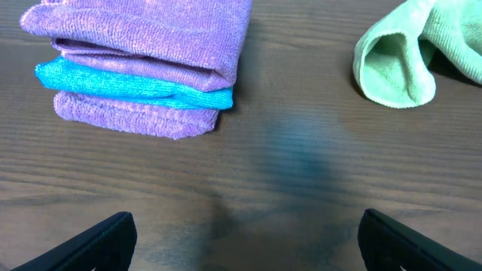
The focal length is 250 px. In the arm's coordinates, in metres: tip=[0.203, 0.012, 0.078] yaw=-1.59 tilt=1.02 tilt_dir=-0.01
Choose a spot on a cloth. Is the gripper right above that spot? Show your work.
Cloth: pixel (179, 37)
Where the gripper would land: (242, 252)
Gap right in the picture ~ -0.042 m
Gap up in the picture ~ 0.121 m
Picture right, in the arm's axes = (cos(yaw), sin(yaw)) = (cos(-1.59), sin(-1.59)) = (-0.019, -1.000)
Picture up, in the arm's axes = (-sin(yaw), cos(yaw)) = (1.000, -0.019)
Move = gap right * picture right + gap up * picture up = -0.042 * (-0.019, -1.000) + 0.121 * (1.000, -0.019) = (0.122, 0.040) m
Goal = tip + move = (0.203, 0.012) + (0.122, 0.040) = (0.325, 0.052) m
Length of the move = sqrt(0.122**2 + 0.040**2) = 0.128 m
Lined up (within 0.02 m)? 0.128 >= 0.02, so no
